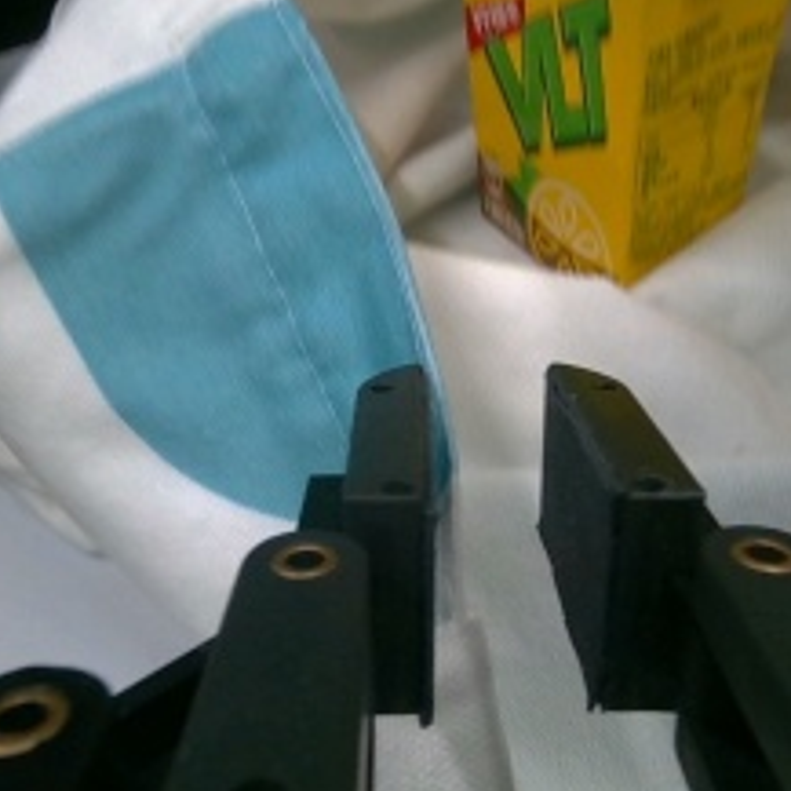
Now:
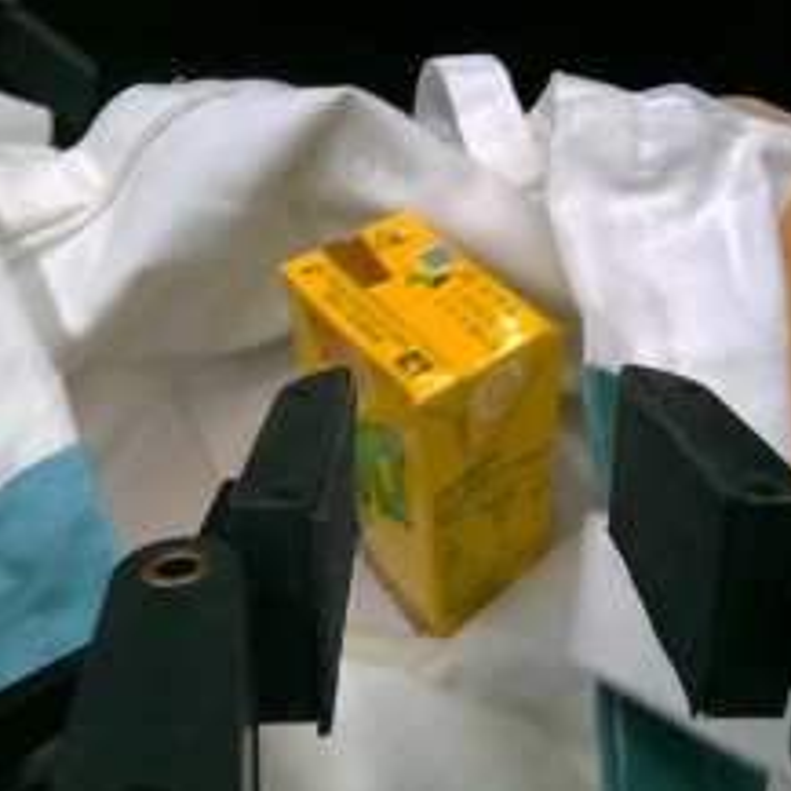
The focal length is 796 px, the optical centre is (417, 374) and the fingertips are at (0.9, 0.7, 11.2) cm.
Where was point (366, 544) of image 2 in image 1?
[526, 215]
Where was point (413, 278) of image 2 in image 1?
out of view
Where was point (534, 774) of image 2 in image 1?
[758, 401]
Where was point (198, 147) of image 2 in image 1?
out of view
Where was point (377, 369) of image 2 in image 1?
out of view
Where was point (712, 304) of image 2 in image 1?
out of view
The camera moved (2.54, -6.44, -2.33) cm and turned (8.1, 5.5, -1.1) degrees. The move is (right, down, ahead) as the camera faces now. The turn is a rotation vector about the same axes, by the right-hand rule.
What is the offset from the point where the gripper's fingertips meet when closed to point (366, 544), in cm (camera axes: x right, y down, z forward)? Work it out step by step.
Same point in image 1: (526, 215)
Lens distortion: small
With the camera's turn undone = (526, 215) rotated by (-8.1, -5.5, 1.1) degrees = (449, 332)
Disparity in y = 332 - 544 = -212 px
Pixels from centre = 332 - 374 = -42 px
Depth = (focal length · move down - pixels from centre · move ahead) / disparity = (796 · (-6.44) - (-42) · (-2.33)) / (-212) = (-5126.24 - 97.86) / (-212) = -5224.1 / (-212) = 24.6 cm
Right of the camera = (x - centre x) · depth / focal length = (366 - 417) · 24.6 / 796 = -1.6 cm
Down from the camera = (y - centre y) · depth / focal length = (544 - 374) · 24.6 / 796 = 5.3 cm
Offset = (right, down, depth) - fingertips = (-1.6, 5.3, 24.6) - (0.9, 0.7, 11.2) = (-2.5, 4.6, 13.4) cm
If I closed now, would that point be between the fingertips? no
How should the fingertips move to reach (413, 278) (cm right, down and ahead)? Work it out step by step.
Same point in image 1: out of view, so can't triangulate
Depth ≈ 19.1 cm
Right of the camera = (x - centre x) · depth / focal length = (413 - 417) · 19.1 / 796 = -0.1 cm
Down from the camera = (y - centre y) · depth / focal length = (278 - 374) · 19.1 / 796 = -2.3 cm
Offset = (right, down, depth) - fingertips = (-0.1, -2.3, 19.1) - (0.9, 0.7, 11.2) = (-1.0, -3.0, 7.9) cm
If I closed now, would that point be between the fingertips? no
